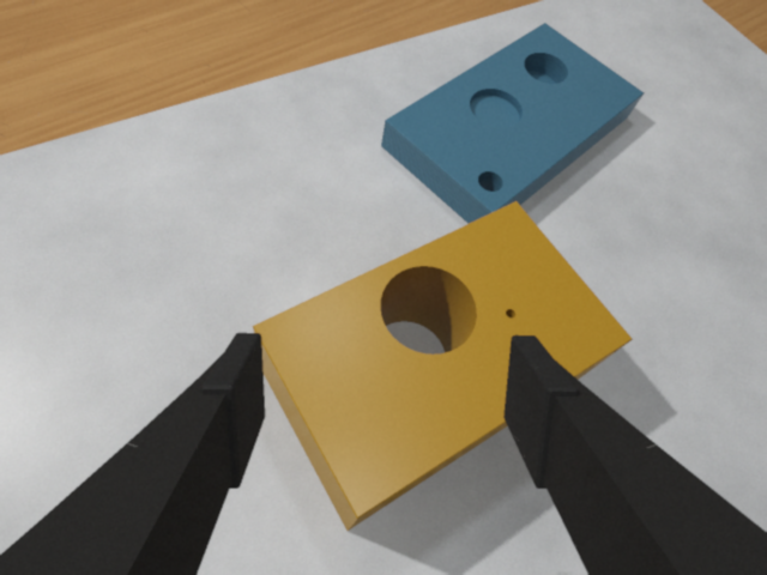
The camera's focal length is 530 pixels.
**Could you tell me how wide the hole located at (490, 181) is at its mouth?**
approximately 1.4 centimetres

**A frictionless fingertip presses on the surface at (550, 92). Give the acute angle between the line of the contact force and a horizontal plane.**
approximately 90 deg

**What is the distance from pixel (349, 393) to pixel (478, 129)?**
approximately 19.2 centimetres

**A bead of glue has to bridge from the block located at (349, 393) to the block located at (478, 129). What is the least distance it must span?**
approximately 1.8 centimetres

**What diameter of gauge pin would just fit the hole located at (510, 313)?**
approximately 0.4 centimetres

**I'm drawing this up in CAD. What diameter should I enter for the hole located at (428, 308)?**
approximately 4.0 centimetres

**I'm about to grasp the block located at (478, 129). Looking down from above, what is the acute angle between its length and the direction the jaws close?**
approximately 43 deg

